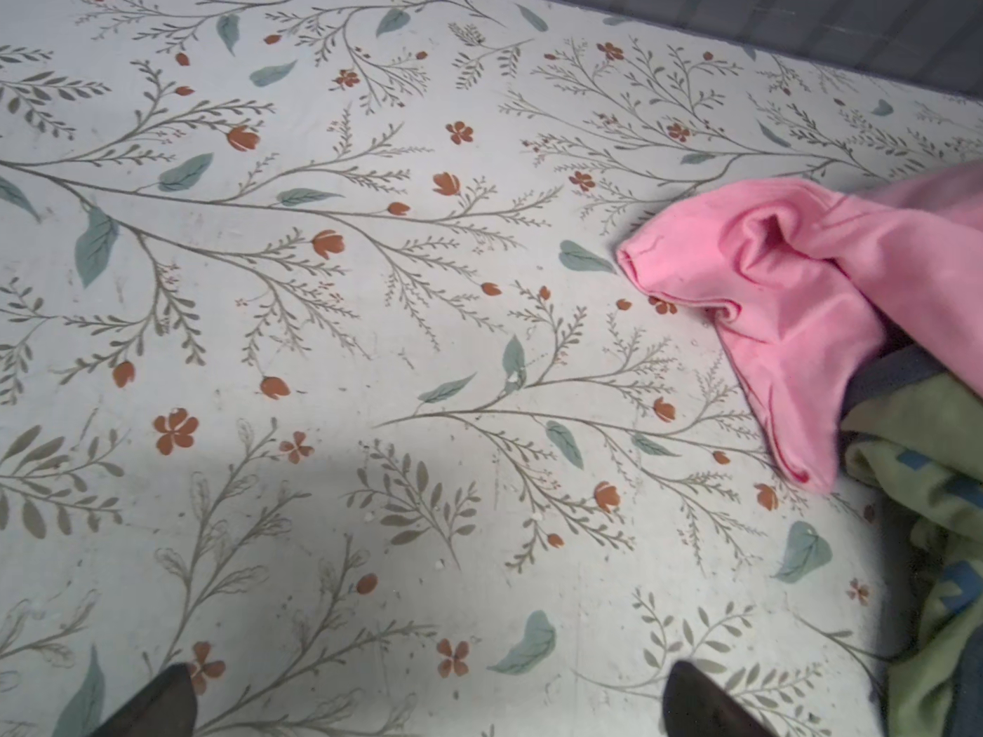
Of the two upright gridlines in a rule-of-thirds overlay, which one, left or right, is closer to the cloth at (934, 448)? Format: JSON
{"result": "right"}
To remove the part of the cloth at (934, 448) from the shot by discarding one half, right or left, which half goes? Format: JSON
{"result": "right"}
